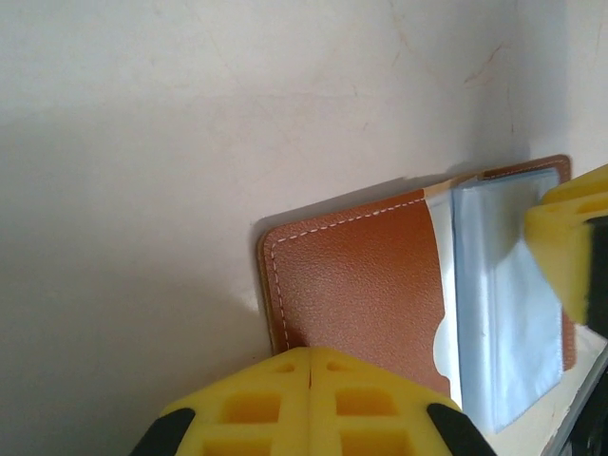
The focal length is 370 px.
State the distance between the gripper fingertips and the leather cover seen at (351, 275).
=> 2.6 cm
